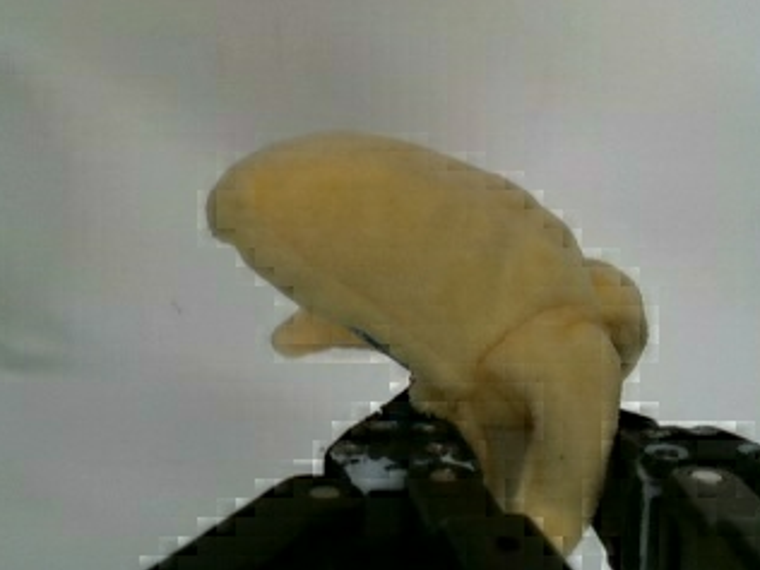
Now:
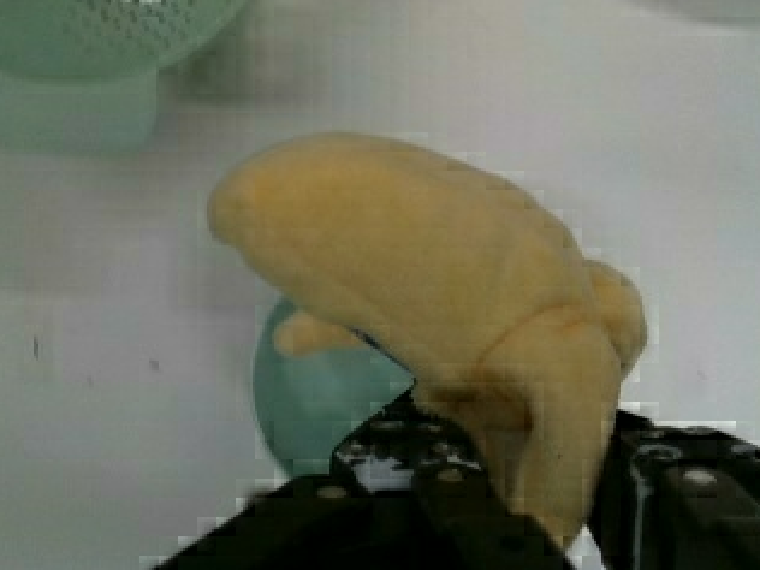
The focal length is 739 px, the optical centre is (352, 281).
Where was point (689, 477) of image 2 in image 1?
on the gripper
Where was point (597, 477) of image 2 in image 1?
on the gripper
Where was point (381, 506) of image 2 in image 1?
on the gripper
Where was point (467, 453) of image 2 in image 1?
on the gripper
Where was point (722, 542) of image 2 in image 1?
on the gripper
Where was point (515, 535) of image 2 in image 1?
on the gripper
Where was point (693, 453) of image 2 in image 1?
on the gripper
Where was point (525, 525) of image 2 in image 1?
on the gripper
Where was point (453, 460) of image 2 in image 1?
on the gripper
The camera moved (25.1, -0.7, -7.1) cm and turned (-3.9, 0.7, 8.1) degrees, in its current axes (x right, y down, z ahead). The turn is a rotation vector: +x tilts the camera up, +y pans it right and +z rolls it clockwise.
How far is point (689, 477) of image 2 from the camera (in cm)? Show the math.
In image 1: it moves with the camera, so can't triangulate
Depth ≈ 11.8 cm
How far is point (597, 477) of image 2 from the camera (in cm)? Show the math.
In image 1: it moves with the camera, so can't triangulate
Depth ≈ 15.0 cm
